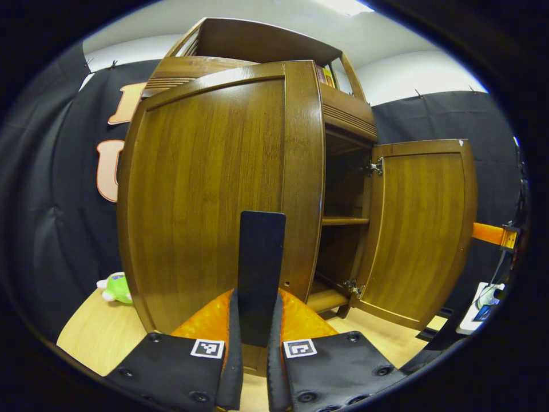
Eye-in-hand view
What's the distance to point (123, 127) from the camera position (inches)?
It's 21 in away.

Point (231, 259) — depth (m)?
About 0.16 m.

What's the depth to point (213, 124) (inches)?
6 in.

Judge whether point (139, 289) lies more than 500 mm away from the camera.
No

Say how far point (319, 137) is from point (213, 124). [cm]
Around 10 cm, point to point.

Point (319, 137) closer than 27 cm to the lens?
Yes

